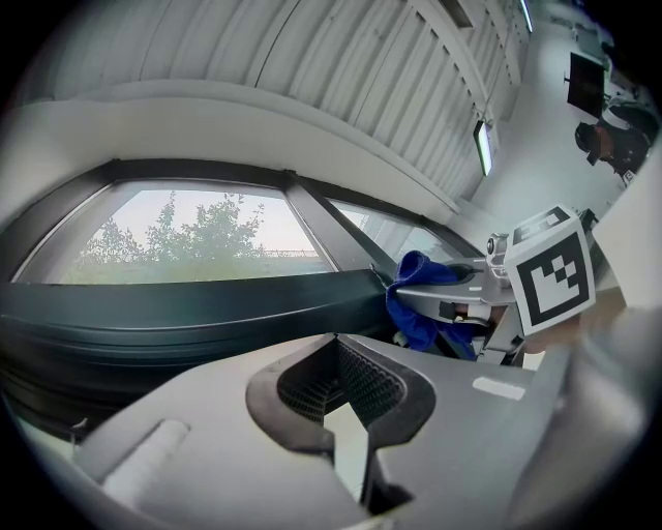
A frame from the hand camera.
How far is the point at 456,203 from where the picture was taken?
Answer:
2.47 m
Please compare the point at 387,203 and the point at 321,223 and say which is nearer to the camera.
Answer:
the point at 321,223
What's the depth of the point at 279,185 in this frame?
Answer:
0.78 m
